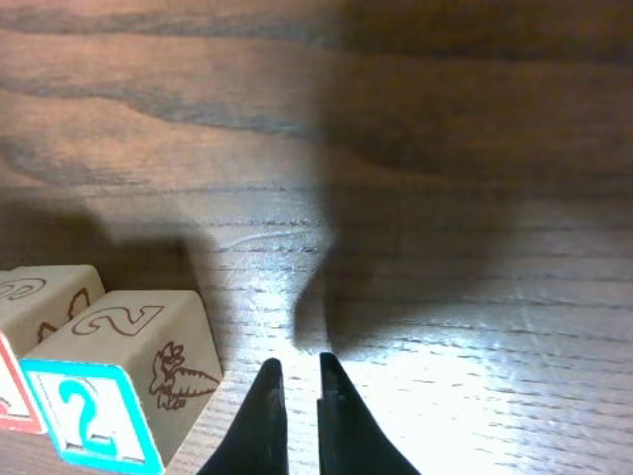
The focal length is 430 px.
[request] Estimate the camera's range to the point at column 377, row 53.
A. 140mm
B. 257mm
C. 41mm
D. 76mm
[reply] D
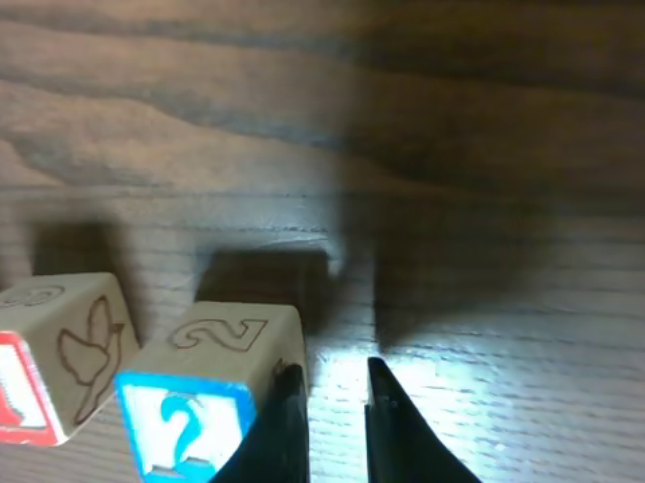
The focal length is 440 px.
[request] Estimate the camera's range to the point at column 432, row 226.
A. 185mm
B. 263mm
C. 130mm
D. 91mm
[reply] D
